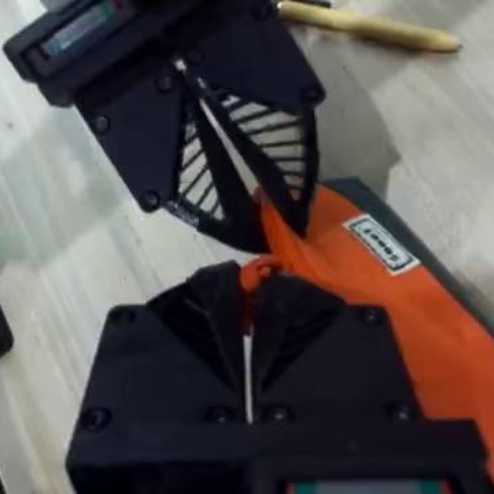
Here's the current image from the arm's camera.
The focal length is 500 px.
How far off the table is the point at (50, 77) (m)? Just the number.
0.166
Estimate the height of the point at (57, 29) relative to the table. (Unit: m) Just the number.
0.170
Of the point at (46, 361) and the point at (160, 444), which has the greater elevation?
point at (160, 444)
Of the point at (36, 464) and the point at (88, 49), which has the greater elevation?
point at (88, 49)
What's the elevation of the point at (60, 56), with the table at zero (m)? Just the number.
0.167
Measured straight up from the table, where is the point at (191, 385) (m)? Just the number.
0.212
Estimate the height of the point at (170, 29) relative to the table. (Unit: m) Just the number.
0.146
